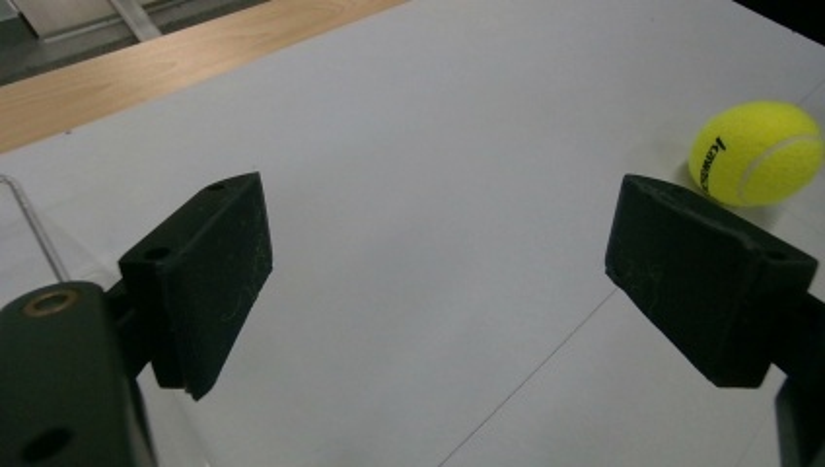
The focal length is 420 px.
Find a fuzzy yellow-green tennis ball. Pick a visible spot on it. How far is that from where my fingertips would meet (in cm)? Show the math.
Where the fingertips would meet: pixel (430, 215), depth ≈ 10.8 cm
Fuzzy yellow-green tennis ball: pixel (753, 162), depth ≈ 24.8 cm
Ahead = object depth - fingertip depth = 24.8 - 10.8 = 14.0 cm
Right of the fingertips ≈ 19.7 cm
Down from the fingertips ≈ -3.8 cm
Total distance = √(ahead² + right² + down²) = √(14.0² + 19.7² + (-3.8)²) = 24.5 cm
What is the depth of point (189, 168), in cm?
26.7
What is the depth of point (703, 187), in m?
0.280
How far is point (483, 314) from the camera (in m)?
0.230
